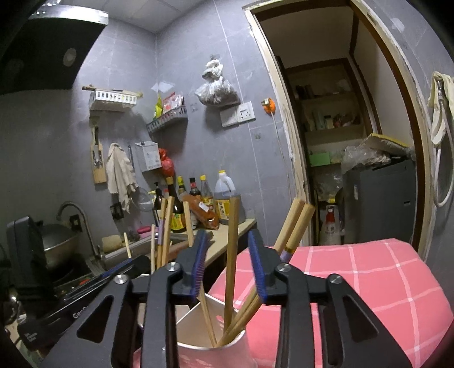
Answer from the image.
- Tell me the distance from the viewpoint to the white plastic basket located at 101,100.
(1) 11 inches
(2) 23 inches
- (2)
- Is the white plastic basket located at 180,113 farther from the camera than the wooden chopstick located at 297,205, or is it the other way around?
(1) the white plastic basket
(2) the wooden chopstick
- (1)
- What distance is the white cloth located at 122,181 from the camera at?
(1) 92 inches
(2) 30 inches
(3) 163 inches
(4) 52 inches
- (2)
